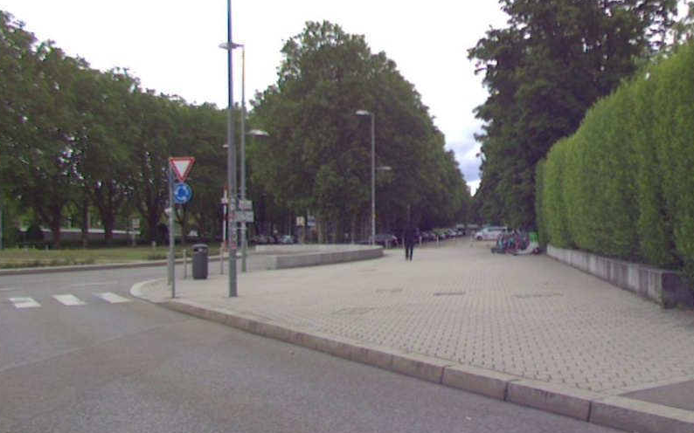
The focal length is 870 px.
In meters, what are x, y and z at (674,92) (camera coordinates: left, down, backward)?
(-4.93, -1.83, -12.56)

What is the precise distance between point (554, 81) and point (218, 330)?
29.7 meters

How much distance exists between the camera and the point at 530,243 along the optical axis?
42912 millimetres

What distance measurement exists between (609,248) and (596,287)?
3.55 m

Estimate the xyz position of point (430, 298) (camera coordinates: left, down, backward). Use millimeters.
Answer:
(-1445, 1349, -14619)

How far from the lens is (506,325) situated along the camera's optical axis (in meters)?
10.5

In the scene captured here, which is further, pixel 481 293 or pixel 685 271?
pixel 481 293

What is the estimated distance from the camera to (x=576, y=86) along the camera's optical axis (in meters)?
40.6

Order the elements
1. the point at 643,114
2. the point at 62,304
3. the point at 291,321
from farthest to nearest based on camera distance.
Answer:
the point at 62,304 > the point at 643,114 > the point at 291,321

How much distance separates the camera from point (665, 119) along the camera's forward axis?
42.1ft

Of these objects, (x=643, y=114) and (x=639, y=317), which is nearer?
(x=639, y=317)

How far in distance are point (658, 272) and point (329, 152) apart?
224 ft

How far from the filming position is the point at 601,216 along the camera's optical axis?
734 inches

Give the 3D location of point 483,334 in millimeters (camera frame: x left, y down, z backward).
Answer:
(-1520, 1267, -9462)

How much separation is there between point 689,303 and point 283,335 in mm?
5792

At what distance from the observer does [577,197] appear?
2341cm

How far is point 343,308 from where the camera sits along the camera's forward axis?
44.3ft

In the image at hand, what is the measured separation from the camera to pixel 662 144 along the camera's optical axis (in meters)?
13.1

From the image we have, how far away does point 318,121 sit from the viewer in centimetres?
7876

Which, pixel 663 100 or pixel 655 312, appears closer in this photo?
pixel 655 312

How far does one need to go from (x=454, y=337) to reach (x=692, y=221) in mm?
4619

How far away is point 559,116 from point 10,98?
59948 mm

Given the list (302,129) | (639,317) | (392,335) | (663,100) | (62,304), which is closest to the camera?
(392,335)
